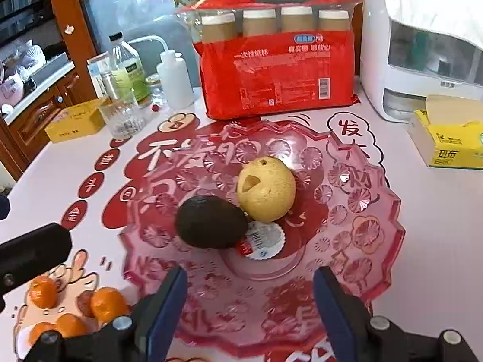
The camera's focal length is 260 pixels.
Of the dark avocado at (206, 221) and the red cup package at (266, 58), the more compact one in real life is the dark avocado.
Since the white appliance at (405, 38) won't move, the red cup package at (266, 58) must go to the right in the image to meet it.
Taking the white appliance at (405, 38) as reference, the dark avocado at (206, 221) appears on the left side in the photo.
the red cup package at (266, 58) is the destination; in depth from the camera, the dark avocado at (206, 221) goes farther
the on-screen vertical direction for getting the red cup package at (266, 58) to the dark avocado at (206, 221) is down
